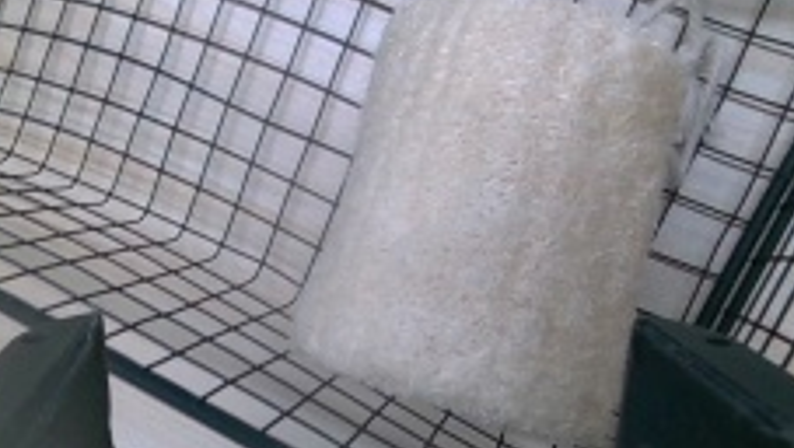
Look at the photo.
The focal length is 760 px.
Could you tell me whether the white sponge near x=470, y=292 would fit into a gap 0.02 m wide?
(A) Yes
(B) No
B
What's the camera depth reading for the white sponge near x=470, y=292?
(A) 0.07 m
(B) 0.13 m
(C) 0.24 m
B
